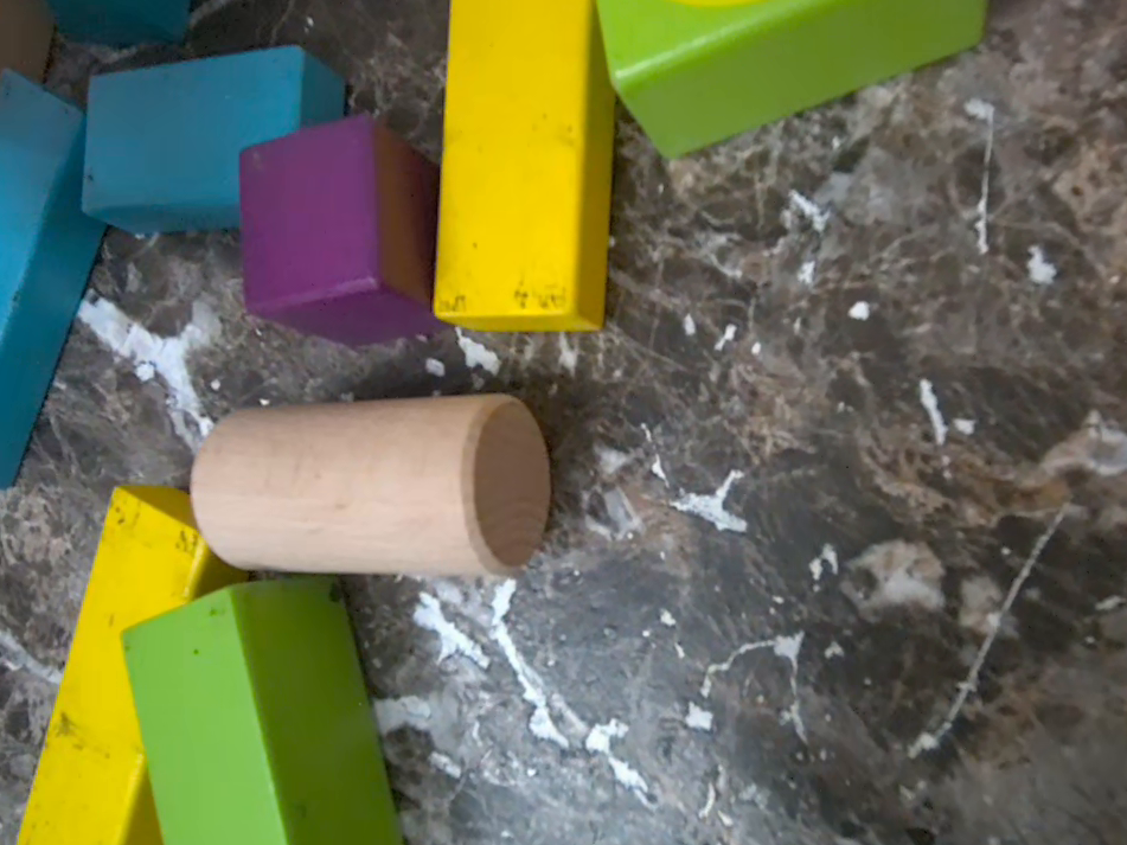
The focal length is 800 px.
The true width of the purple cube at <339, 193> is 34 millimeters.
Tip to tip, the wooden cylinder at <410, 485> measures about 65 millimeters.
